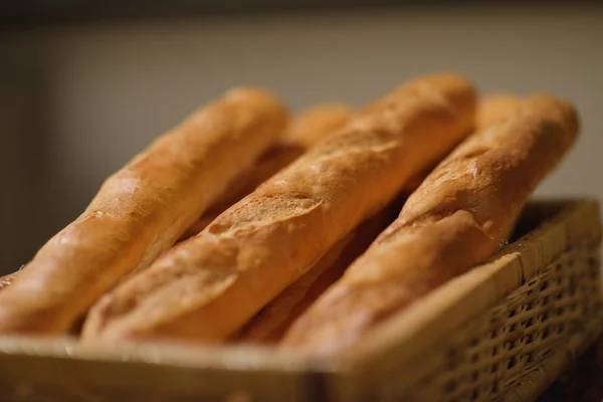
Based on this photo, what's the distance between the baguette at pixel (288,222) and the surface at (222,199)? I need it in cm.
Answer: 16 centimeters.
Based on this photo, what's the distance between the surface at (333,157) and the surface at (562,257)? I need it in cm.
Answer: 17 centimeters.
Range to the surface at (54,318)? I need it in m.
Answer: 0.75 meters.
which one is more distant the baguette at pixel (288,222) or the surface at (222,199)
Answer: The surface at (222,199).
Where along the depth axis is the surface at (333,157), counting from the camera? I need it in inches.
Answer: 35 inches.
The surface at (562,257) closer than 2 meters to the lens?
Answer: Yep.
